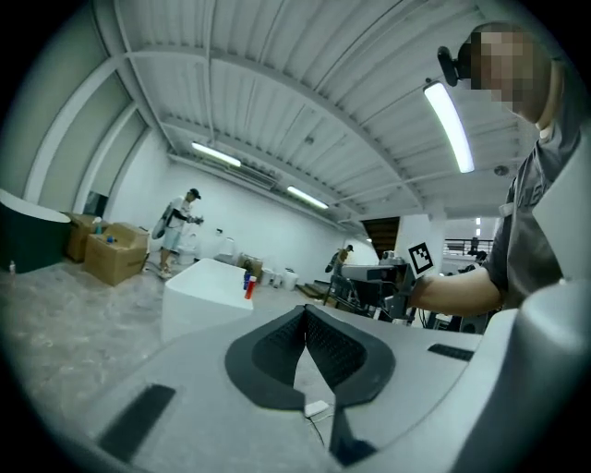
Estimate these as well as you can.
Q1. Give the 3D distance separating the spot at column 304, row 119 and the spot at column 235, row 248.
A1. 11.7 ft

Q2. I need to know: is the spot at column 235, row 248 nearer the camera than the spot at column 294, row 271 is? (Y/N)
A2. Y

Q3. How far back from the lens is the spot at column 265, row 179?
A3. 11.6 ft

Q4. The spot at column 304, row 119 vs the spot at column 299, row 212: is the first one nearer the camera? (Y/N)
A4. Y

